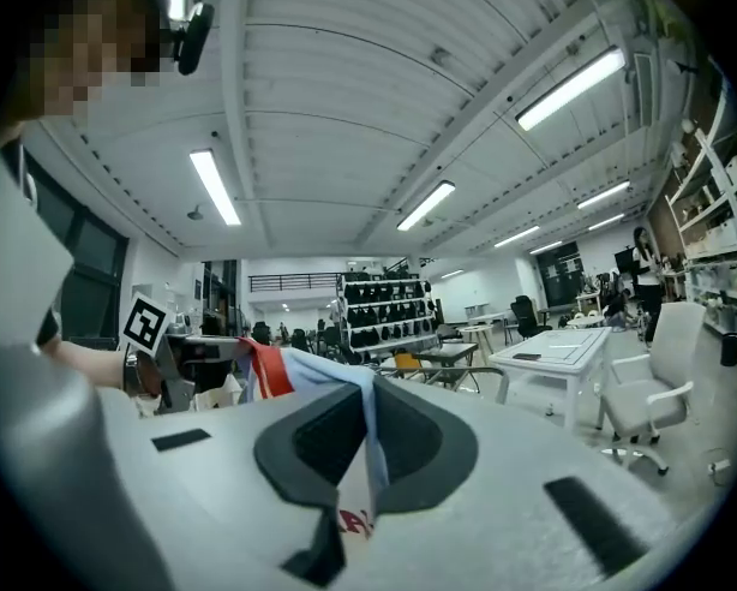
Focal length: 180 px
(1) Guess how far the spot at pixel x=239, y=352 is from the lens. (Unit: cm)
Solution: Seen from the camera, the spot at pixel x=239, y=352 lies at a depth of 21.7 cm.
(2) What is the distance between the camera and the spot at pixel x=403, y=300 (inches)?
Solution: The spot at pixel x=403, y=300 sits 147.6 in from the camera.
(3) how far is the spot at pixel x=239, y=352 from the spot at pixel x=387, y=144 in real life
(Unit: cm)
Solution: A straight line from the spot at pixel x=387, y=144 to the spot at pixel x=239, y=352 would be 222.4 cm long.
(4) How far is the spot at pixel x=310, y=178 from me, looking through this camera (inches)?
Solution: The spot at pixel x=310, y=178 lies at roughly 76.9 in from the camera.
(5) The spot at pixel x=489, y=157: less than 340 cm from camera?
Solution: yes
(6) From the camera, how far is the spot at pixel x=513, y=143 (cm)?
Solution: Seen from the camera, the spot at pixel x=513, y=143 lies at a depth of 142.7 cm.
